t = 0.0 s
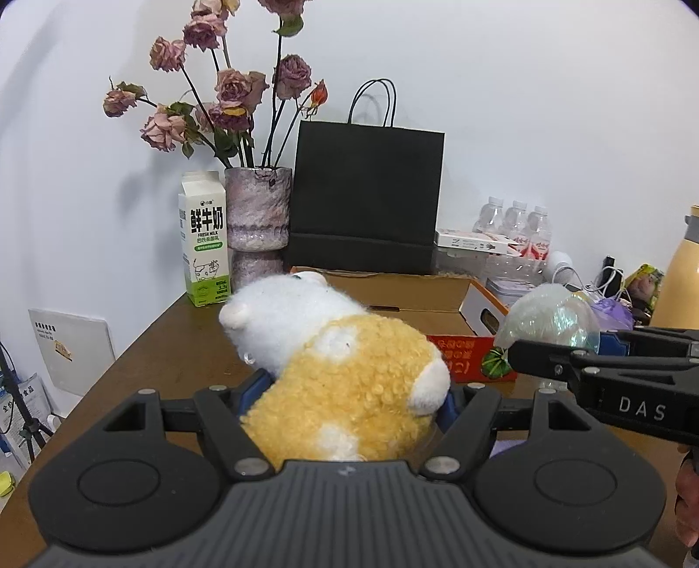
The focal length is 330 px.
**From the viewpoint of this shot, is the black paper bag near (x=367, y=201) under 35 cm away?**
no

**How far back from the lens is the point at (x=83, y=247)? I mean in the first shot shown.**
66.6 cm

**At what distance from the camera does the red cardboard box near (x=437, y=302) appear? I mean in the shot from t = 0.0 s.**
58.9 cm

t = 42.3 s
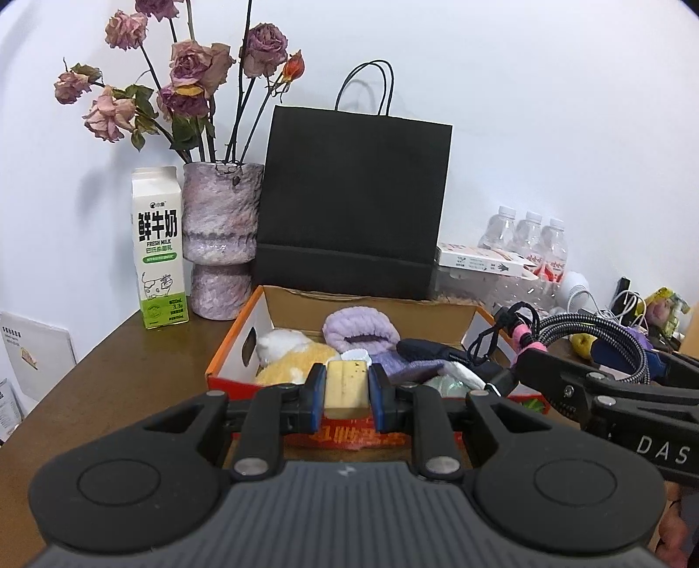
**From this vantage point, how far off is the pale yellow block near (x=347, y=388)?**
13.4 cm

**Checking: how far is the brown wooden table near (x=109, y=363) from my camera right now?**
32.7 cm

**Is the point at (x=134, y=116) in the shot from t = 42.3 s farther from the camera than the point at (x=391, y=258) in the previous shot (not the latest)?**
no

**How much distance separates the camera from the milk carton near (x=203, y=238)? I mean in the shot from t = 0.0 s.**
51.0 cm

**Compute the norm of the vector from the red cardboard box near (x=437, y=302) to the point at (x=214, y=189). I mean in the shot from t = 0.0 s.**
44.6 cm

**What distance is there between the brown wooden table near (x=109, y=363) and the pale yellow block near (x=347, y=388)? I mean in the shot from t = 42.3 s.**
36.3 cm

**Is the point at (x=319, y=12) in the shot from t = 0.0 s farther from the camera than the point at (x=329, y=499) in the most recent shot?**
yes

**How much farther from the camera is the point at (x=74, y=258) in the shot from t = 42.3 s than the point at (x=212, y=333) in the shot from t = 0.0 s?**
8.8 cm

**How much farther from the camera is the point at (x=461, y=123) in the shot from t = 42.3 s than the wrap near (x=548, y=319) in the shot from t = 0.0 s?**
34.3 cm

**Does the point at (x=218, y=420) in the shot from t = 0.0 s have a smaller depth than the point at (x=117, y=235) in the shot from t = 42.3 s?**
yes

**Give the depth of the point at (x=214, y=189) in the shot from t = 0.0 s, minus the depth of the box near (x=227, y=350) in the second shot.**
21.5 cm

